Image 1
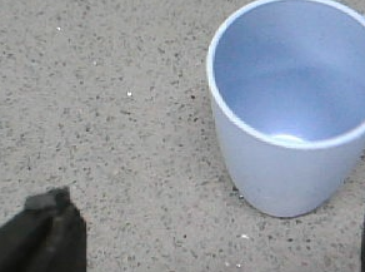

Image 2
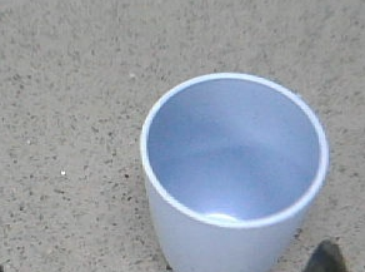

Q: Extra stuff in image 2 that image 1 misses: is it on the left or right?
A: right
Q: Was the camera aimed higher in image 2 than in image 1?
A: yes
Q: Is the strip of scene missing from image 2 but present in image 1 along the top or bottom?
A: bottom
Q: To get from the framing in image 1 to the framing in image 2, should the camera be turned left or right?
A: right
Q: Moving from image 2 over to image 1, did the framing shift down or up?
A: down
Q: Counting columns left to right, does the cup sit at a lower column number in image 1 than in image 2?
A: no
